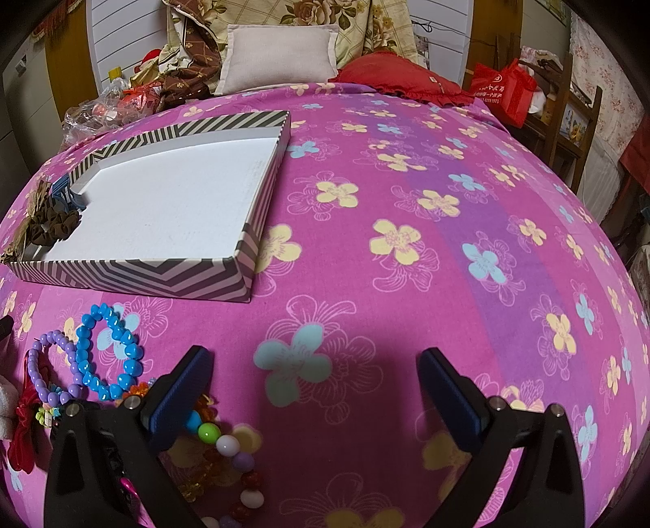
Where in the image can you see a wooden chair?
(569,114)

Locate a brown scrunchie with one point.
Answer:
(51, 226)

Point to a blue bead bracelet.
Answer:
(108, 351)

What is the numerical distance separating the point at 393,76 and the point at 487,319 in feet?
2.184

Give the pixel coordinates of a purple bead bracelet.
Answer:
(49, 366)

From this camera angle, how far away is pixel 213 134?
257 millimetres

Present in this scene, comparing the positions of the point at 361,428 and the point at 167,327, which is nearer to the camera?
the point at 361,428

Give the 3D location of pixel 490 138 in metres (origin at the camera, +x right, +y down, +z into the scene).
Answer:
(0.360, -0.283, 0.350)

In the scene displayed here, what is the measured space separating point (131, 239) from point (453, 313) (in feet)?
0.793

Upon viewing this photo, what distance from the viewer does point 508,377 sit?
10.2 cm

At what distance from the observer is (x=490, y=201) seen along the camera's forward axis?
203mm

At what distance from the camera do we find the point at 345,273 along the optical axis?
146 mm

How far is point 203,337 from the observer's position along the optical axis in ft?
0.396

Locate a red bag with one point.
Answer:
[504,89]

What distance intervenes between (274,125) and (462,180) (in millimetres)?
225

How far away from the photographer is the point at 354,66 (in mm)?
553

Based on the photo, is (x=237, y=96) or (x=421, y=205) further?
(x=237, y=96)

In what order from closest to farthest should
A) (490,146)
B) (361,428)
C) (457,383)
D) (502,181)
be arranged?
(457,383) < (361,428) < (502,181) < (490,146)

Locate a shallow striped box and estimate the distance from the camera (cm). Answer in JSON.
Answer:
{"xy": [134, 280], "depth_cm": 12.6}

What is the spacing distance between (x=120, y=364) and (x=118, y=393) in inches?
0.86

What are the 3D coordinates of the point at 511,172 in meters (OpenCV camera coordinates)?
(0.297, -0.158, 0.259)

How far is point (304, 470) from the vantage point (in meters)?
0.083

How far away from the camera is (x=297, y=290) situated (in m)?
0.139
